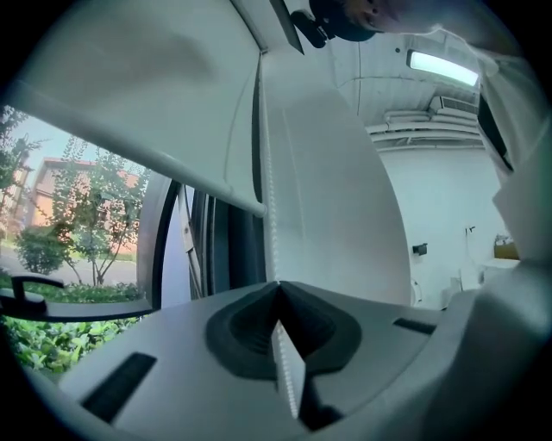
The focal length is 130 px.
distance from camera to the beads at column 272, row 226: 23.0 centimetres.
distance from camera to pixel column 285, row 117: 27.8 centimetres.
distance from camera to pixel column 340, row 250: 18.2 centimetres.
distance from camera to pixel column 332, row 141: 21.9 centimetres.
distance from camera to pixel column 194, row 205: 25.7 centimetres.
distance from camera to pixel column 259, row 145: 27.7 centimetres.
